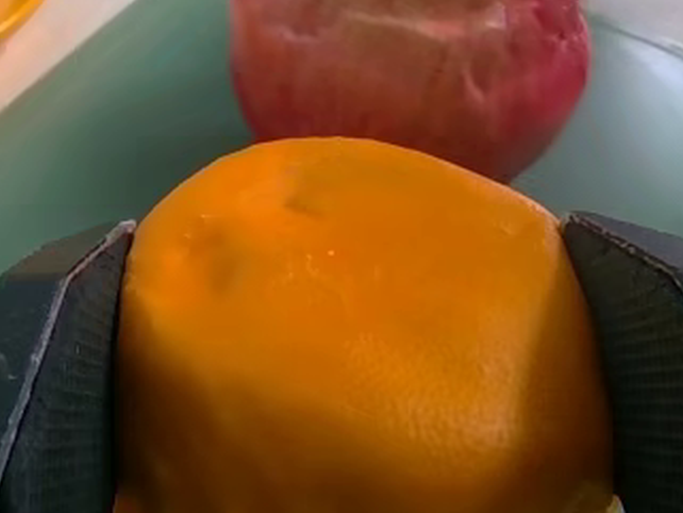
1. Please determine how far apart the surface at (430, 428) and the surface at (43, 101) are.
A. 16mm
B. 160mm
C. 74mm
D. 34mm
B
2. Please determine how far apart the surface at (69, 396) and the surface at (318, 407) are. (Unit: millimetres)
22mm
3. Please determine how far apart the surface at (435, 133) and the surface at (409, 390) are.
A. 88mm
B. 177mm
A
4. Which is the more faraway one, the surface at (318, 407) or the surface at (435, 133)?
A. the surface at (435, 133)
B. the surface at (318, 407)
A
